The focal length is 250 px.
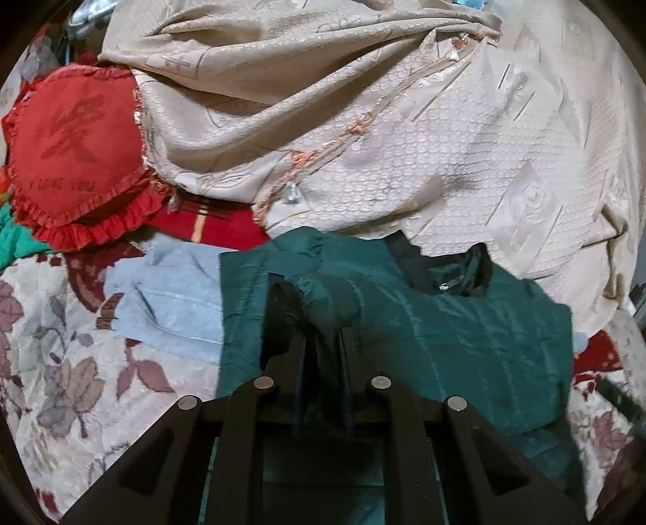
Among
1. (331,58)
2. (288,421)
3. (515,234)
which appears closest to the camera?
(288,421)

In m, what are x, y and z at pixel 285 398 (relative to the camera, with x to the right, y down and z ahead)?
(-0.012, 0.040, 0.069)

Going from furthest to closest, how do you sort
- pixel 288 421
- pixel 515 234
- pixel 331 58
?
pixel 515 234, pixel 331 58, pixel 288 421

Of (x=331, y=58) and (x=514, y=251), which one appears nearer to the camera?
(x=331, y=58)

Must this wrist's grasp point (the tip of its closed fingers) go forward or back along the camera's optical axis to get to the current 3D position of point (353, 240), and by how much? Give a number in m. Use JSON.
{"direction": "forward", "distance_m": 0.158}

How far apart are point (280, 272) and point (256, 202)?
0.138 m

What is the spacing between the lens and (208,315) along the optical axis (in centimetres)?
24.6

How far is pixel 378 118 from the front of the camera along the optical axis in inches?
10.93

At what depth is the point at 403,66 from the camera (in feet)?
0.875

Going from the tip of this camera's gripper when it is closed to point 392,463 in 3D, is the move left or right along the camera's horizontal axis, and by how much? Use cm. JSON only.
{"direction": "right", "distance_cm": 1.7}

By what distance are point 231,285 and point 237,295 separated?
0.045ft

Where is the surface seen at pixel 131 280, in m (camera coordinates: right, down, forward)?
(-0.236, 0.011, 0.239)

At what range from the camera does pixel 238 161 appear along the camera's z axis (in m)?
0.325

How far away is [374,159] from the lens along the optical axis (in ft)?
0.969

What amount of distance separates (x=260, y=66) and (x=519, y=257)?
481 mm

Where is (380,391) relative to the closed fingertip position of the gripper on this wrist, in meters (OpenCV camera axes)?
(0.018, 0.002, -0.062)

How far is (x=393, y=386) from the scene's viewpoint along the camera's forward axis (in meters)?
0.070

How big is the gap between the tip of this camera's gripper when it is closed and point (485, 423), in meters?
0.093

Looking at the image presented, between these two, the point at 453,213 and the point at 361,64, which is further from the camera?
the point at 453,213

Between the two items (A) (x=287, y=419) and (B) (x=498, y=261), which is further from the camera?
(B) (x=498, y=261)

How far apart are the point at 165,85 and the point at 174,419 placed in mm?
428

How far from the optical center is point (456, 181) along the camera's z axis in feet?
0.964

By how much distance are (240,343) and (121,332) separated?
6.99 inches

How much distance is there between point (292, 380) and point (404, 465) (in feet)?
0.146

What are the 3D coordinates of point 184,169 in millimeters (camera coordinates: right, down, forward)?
(-202, -147, 300)

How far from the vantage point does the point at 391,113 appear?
269mm

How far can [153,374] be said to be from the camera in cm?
20.0
